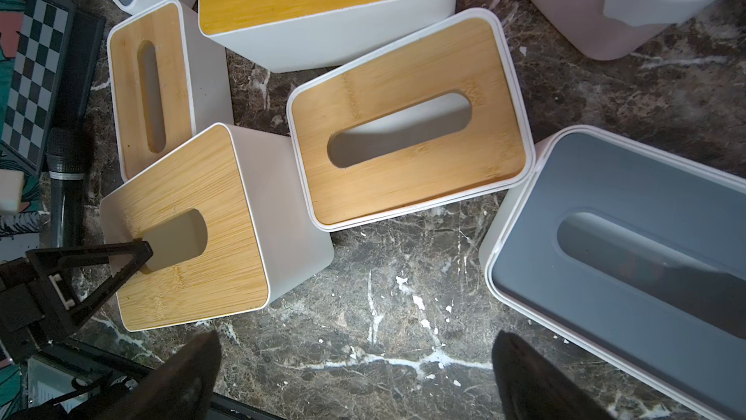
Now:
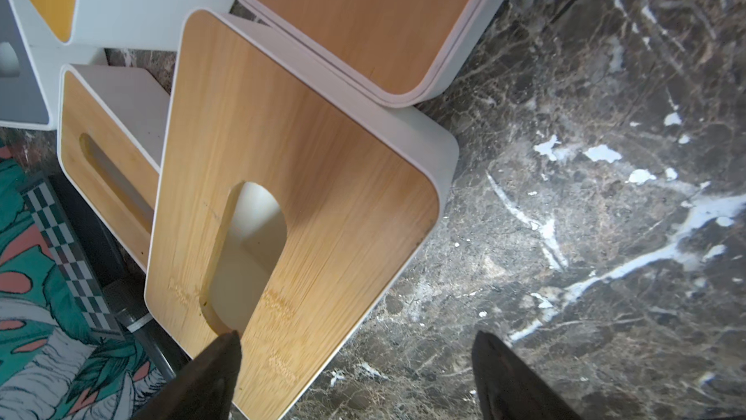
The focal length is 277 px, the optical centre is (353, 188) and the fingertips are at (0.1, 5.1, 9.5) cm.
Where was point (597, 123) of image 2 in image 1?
[425, 287]
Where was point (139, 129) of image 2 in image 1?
[197, 82]
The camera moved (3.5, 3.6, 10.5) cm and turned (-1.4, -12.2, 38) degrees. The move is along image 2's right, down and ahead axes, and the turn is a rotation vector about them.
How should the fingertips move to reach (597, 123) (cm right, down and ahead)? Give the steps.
Same point in image 1: (425, 287)
Lens distortion: small, but non-square pixels can throw off triangulation
Estimated depth ≈ 14.3 cm
Right of the camera ≈ 12.7 cm
Down from the camera ≈ -3.1 cm
Offset = (right, down, depth) - fingertips = (12.7, -3.1, 14.3) - (0.1, 5.1, 9.5) = (12.6, -8.2, 4.8) cm
Between the fingers? no
